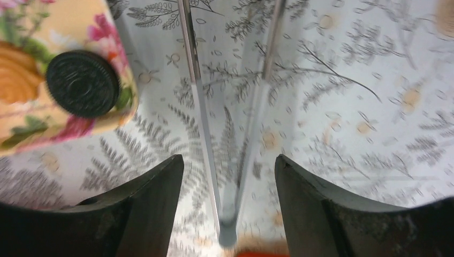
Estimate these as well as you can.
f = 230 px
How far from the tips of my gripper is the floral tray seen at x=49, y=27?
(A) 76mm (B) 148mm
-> (B) 148mm
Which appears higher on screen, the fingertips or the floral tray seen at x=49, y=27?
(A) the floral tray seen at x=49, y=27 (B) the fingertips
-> (A) the floral tray seen at x=49, y=27
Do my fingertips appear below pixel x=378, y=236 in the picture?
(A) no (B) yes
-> (A) no
